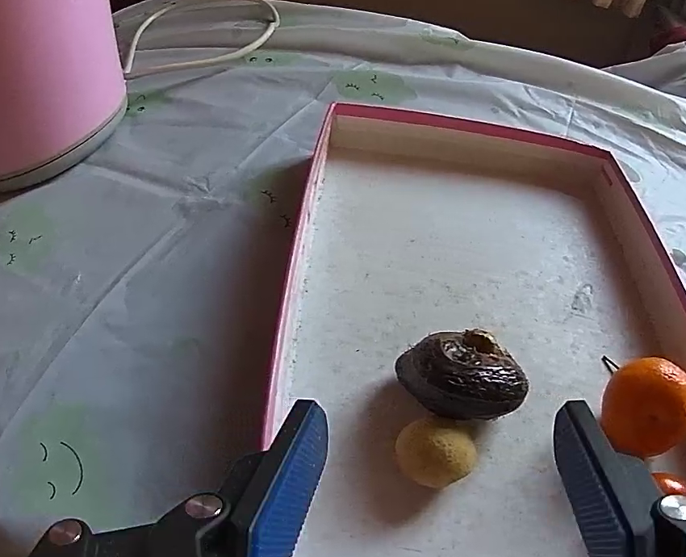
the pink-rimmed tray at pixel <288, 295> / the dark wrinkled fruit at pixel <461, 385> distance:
2.9 inches
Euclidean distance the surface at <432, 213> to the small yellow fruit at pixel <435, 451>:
5.9 inches
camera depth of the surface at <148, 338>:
8.3 inches
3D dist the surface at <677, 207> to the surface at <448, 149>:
7.3 inches
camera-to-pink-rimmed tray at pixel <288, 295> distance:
7.5 inches
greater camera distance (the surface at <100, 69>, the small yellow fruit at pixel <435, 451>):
the surface at <100, 69>
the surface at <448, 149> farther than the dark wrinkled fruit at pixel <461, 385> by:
5.5 inches
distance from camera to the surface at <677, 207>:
12.1 inches
